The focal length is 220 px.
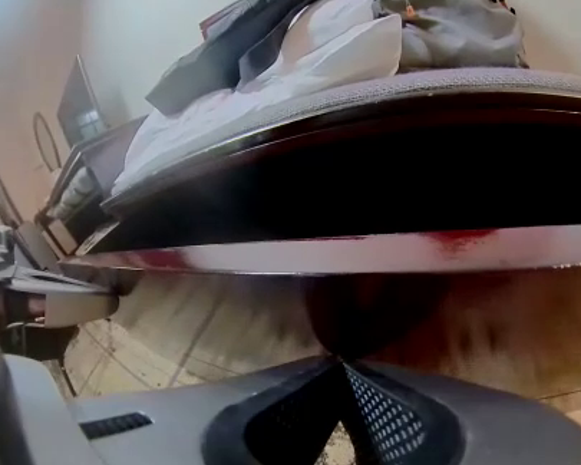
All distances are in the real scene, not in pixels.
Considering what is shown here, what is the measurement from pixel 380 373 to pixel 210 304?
2.205 ft

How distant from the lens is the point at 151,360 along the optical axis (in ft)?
2.011

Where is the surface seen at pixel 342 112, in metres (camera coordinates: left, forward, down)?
(-0.039, 0.166, -0.101)

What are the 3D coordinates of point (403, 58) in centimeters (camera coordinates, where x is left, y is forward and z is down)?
(-19.3, 31.0, -33.5)

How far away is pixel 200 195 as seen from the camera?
0.291m

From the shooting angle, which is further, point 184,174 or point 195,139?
point 195,139

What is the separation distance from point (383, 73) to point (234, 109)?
23.3cm

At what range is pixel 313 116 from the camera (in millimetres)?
177

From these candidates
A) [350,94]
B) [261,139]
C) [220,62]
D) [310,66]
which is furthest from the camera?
[220,62]

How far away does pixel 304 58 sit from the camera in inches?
9.97

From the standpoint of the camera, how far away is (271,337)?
19.62 inches

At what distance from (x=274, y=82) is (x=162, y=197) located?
238 millimetres

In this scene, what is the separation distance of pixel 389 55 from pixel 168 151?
39.9 cm

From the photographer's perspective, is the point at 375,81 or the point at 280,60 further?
the point at 280,60

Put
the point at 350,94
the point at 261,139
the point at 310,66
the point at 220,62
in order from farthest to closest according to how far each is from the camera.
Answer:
the point at 220,62
the point at 310,66
the point at 261,139
the point at 350,94

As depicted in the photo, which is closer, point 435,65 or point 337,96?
point 337,96

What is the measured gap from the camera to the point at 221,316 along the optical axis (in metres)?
0.614

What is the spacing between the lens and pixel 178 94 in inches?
18.11

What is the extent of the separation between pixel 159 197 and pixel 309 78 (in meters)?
0.273

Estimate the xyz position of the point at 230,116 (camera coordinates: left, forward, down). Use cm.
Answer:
(10.0, 32.9, -18.1)

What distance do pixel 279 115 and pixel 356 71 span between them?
4.80 inches

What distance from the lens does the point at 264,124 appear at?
0.705 feet

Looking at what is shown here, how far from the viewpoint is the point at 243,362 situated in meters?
0.491
